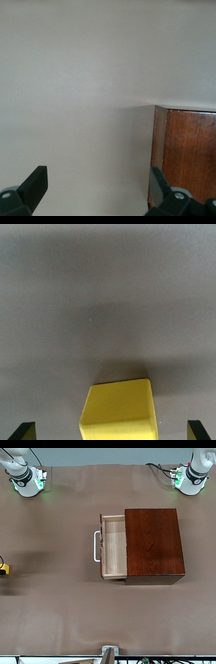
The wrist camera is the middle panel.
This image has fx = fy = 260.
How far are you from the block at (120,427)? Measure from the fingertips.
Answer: 0.6cm
